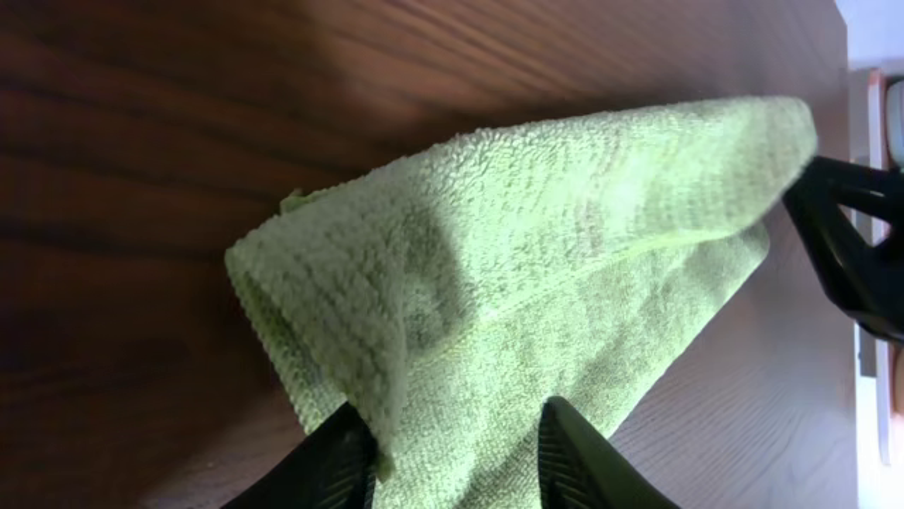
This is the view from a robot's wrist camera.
Q1. How far must I translate sideways so my jaws align with the light-green cloth @ x=500, y=276? Measure in mm.
A1. 14 mm right.

Q2. How far is the light-green cloth @ x=500, y=276 beyond where the jaws currently end, along the gripper axis?
A) 108 mm
B) 51 mm
A2. B

Q3. Need the vertical delta between the gripper's pointing axis and the light-green cloth @ x=500, y=276 in tool coordinates. Measure in mm.
A3. 5 mm up.

